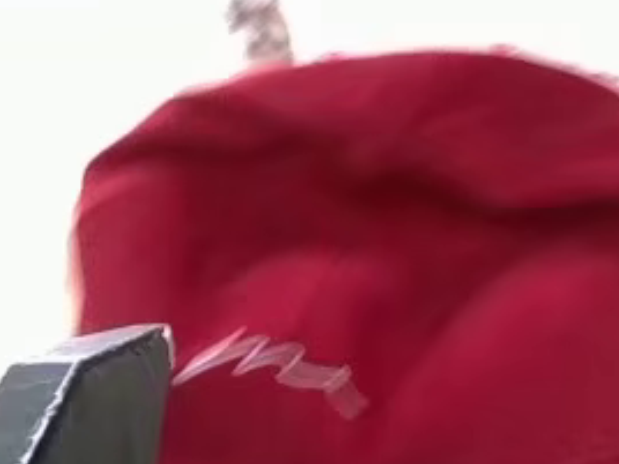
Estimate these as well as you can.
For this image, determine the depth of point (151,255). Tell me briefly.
About 0.223 metres from the camera.
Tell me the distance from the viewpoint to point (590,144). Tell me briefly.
Maybe 0.218 metres.
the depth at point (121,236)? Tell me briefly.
Estimated at 0.225 metres.
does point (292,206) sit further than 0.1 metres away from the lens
Yes
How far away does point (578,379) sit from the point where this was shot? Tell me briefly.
Maybe 0.180 metres.
